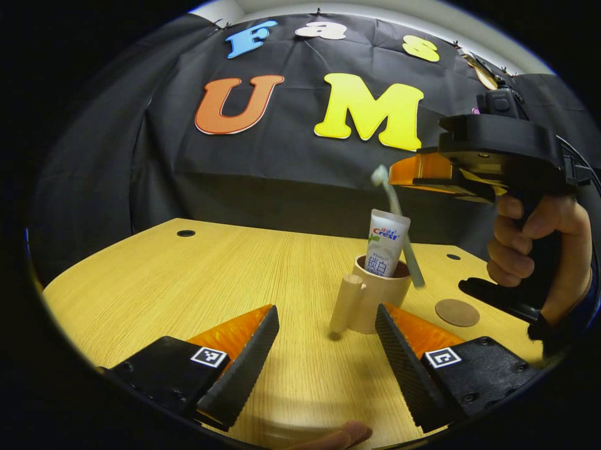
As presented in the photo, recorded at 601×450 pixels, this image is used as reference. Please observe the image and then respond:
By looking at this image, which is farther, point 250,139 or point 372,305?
point 250,139

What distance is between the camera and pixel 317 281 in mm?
317

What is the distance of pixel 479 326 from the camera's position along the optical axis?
16.9 cm

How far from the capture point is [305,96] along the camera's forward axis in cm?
48.5

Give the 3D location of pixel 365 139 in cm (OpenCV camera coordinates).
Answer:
(17.4, -27.5, 49.3)

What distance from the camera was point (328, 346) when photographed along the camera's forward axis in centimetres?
17.4

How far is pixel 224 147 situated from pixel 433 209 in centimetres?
68.5

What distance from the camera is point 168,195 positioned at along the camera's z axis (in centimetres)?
56.7

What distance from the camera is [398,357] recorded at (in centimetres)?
7.6

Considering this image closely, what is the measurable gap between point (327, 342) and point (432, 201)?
1.884 ft

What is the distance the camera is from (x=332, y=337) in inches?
7.47

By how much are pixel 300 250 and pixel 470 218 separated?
0.615 metres

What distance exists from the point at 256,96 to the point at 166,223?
0.514 meters

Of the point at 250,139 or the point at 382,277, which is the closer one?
the point at 382,277

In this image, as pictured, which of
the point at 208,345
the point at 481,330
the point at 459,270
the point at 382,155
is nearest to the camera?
the point at 208,345

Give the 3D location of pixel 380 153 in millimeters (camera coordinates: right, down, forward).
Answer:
(218, -233, 500)

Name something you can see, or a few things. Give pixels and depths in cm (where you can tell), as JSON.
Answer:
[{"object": "cylindrical handle", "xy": [343, 303], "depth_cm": 16.7}, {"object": "toothbrush", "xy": [410, 251]}, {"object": "round brown coaster", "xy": [457, 312], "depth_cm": 21.6}, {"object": "beige cup", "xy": [380, 294], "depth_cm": 17.3}, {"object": "toothpaste tube", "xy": [385, 245], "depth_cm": 16.9}]

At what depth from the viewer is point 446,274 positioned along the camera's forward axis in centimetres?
35.7
